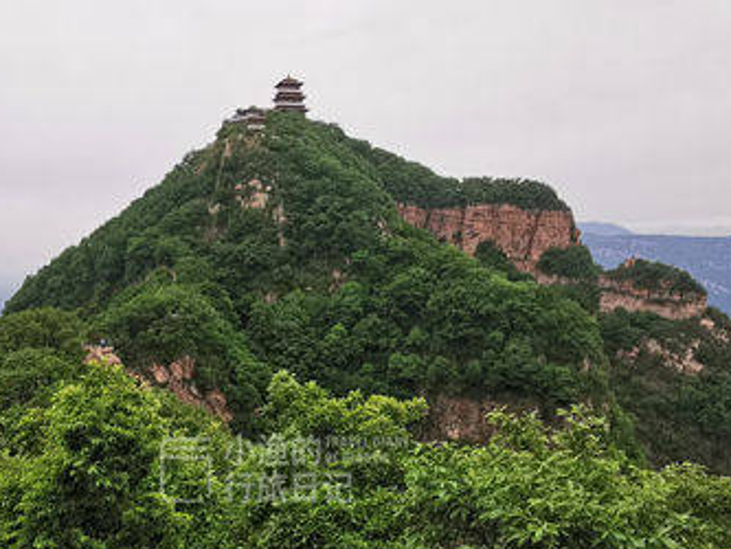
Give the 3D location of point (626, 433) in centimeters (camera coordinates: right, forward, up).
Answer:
(1335, 3702, -849)

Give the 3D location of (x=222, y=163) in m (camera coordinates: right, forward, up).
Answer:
(-12.81, 61.54, 9.39)

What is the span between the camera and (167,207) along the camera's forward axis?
58.6 m

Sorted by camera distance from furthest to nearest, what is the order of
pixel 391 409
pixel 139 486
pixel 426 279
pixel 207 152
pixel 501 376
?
pixel 207 152 > pixel 426 279 > pixel 501 376 > pixel 391 409 > pixel 139 486

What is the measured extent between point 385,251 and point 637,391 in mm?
23931

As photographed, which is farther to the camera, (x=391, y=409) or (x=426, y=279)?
(x=426, y=279)

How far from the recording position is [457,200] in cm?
8089

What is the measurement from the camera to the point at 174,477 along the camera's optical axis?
823 cm

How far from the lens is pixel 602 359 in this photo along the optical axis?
4399 cm

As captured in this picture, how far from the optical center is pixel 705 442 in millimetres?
52203

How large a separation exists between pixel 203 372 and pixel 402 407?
1975cm

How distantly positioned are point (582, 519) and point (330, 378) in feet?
118

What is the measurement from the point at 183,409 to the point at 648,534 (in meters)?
14.2

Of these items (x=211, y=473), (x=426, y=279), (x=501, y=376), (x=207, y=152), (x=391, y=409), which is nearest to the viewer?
(x=211, y=473)

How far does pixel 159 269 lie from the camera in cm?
4526

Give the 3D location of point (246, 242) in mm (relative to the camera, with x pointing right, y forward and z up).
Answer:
(-9025, 51531, 2140)

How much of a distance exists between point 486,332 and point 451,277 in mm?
6427

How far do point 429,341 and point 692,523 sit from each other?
36.3 meters

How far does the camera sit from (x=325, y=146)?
72.5 m

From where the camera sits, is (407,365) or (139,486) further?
(407,365)

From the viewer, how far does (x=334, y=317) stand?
4500 centimetres

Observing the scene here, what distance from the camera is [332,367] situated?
4183cm

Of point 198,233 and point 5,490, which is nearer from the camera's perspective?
point 5,490
